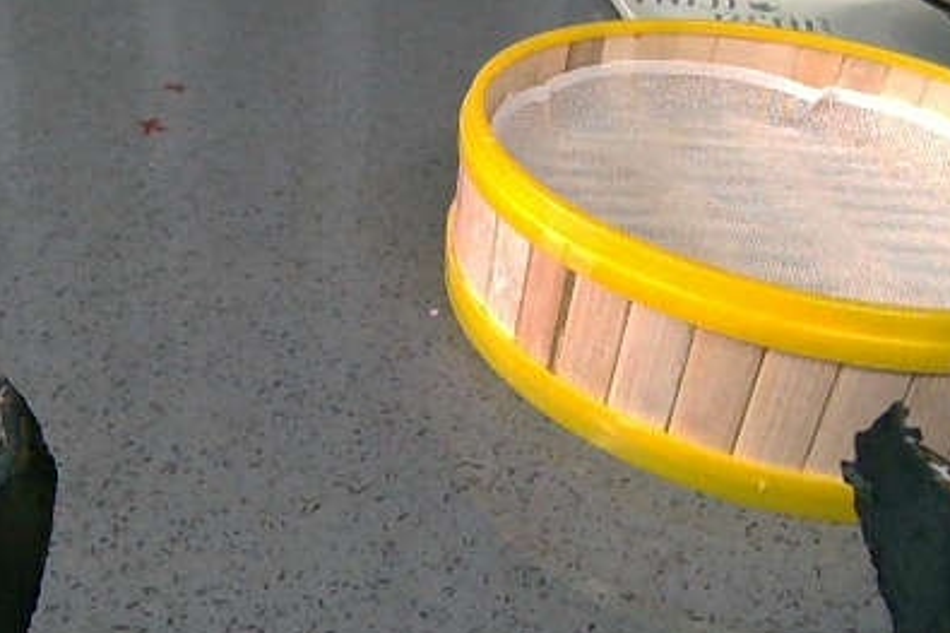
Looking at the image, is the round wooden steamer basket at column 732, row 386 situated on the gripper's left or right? right
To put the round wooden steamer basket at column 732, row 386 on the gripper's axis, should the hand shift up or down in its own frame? down
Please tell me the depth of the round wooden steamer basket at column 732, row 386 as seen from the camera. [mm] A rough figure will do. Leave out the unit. 248
